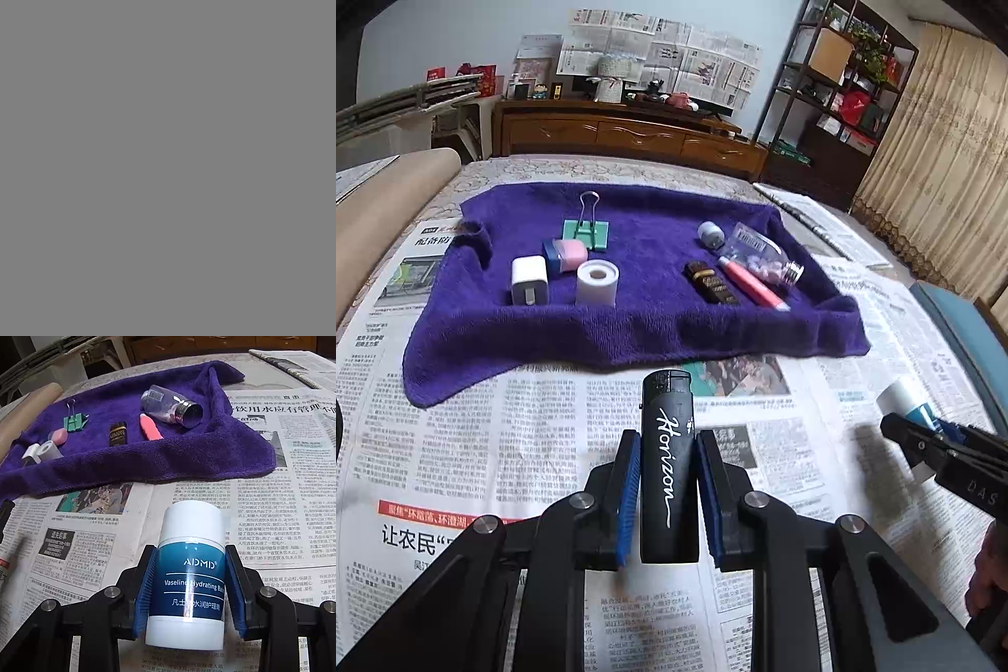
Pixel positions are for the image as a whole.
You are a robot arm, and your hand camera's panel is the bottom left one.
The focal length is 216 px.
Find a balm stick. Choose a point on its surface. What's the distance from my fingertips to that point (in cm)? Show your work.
Where the fingertips would meet: at (191, 556), depth ≈ 12.9 cm
Balm stick: at (190, 573), depth ≈ 9.1 cm
Ahead = object depth - fingertip depth = 9.1 - 12.9 = -3.8 cm
Right of the fingertips ≈ -0.1 cm
Down from the fingertips ≈ -0.3 cm
Total distance = √(ahead² + right² + down²) = √((-3.8)² + (-0.1)² + (-0.3)²) = 3.8 cm
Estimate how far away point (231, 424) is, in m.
0.176
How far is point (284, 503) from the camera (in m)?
0.165
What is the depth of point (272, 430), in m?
0.225
